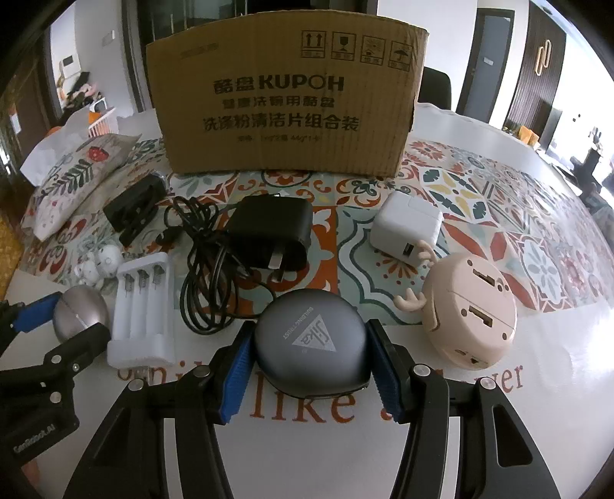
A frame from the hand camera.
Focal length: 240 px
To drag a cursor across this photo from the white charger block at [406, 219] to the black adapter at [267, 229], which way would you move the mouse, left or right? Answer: left
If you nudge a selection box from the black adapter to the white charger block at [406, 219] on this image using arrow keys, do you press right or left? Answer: right
